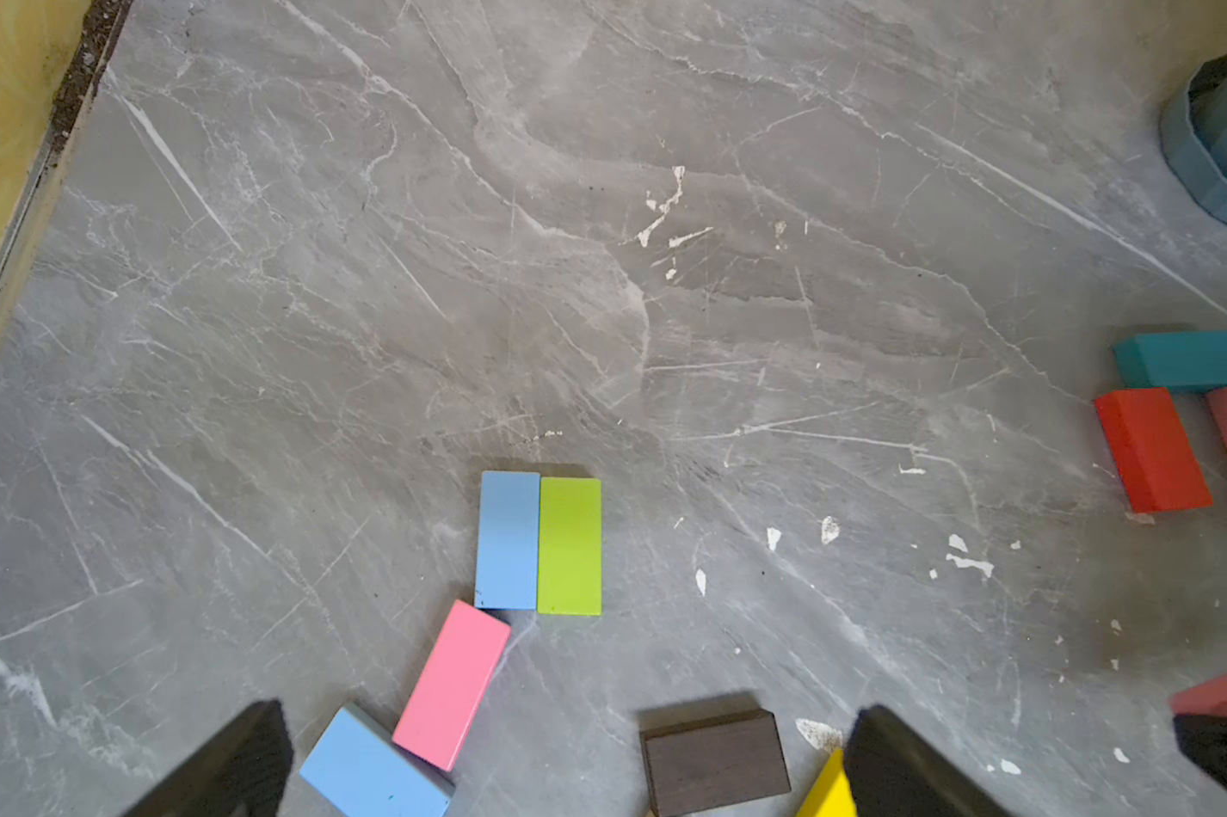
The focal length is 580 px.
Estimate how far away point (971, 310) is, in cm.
33.9
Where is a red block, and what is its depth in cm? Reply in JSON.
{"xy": [1153, 449], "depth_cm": 30.2}
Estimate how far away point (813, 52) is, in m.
0.40
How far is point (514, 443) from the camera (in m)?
0.30
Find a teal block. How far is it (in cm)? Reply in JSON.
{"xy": [1183, 360], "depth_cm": 31.8}
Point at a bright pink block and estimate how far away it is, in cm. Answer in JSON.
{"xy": [452, 683], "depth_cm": 25.5}
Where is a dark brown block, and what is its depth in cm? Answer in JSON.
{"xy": [714, 760], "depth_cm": 25.0}
